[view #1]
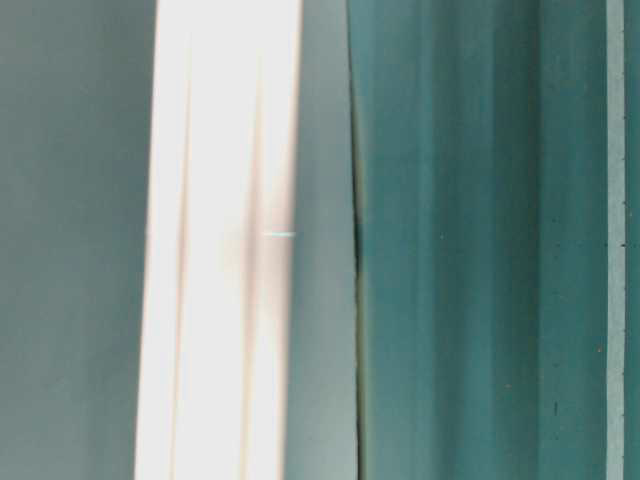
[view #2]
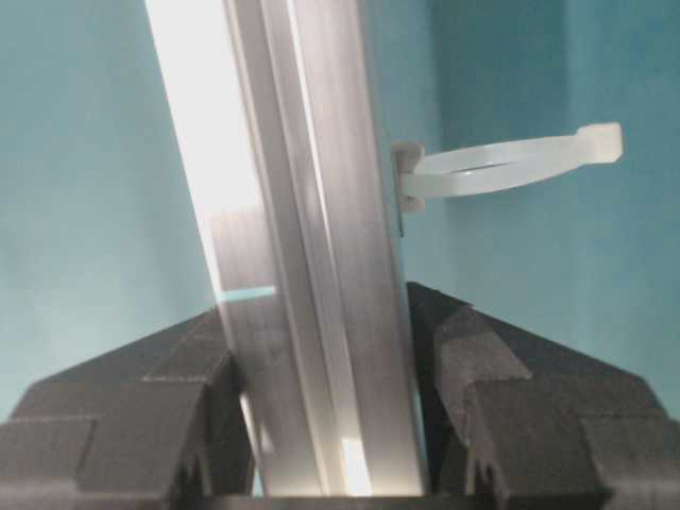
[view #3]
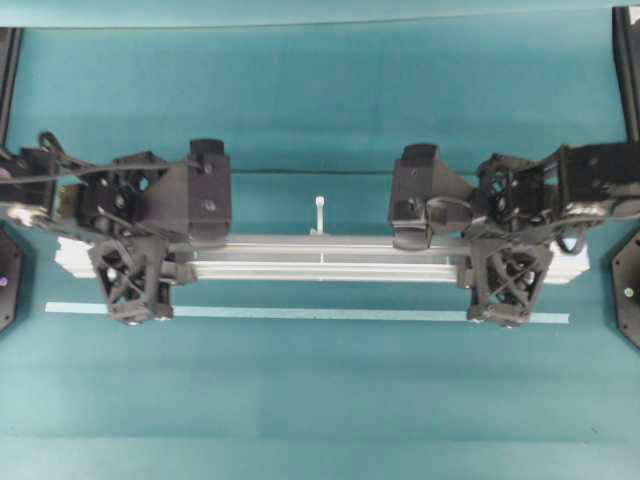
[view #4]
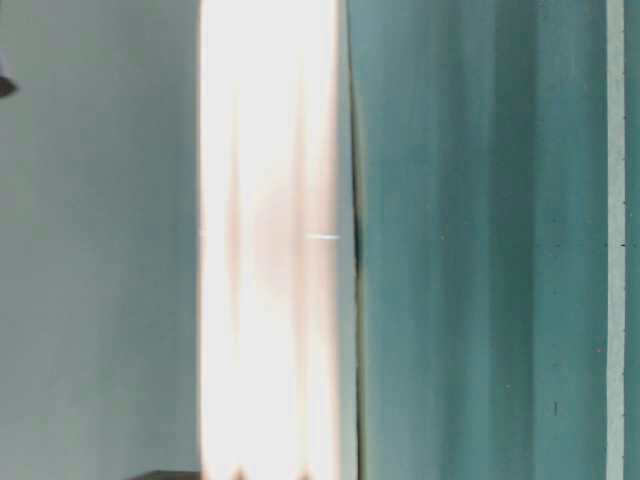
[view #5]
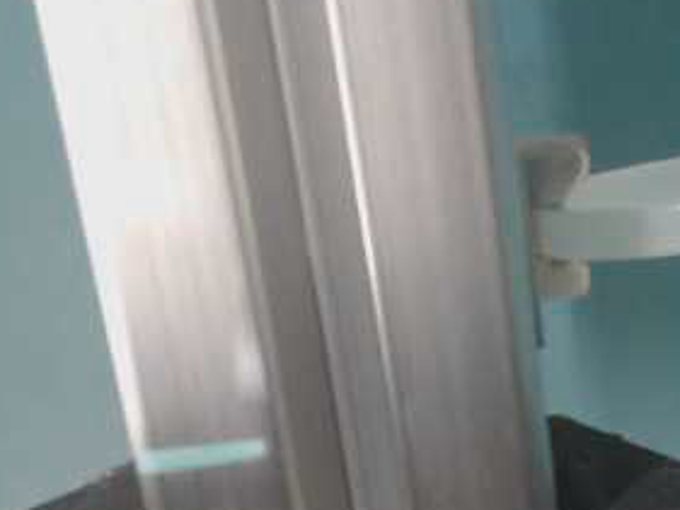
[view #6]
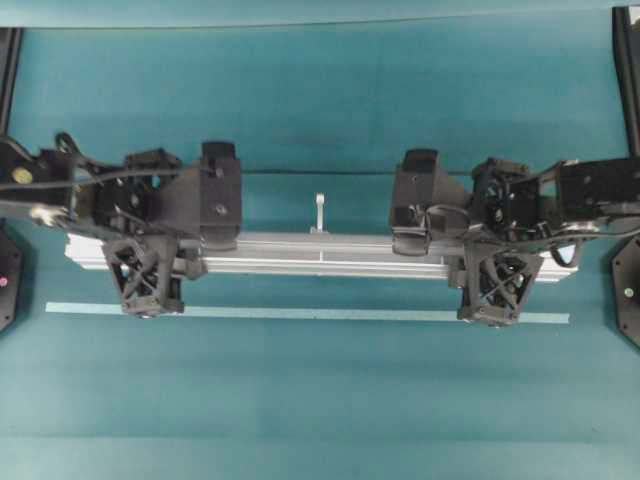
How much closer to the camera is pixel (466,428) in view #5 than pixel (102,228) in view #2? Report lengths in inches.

7.9 inches

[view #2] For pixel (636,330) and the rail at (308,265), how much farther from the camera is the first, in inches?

8.7 inches

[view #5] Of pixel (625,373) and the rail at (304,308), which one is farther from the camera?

pixel (625,373)

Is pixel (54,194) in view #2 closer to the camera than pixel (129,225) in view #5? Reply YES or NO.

NO

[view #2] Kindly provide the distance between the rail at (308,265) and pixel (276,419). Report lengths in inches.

1.0 inches

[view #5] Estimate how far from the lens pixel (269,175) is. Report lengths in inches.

4.2 inches

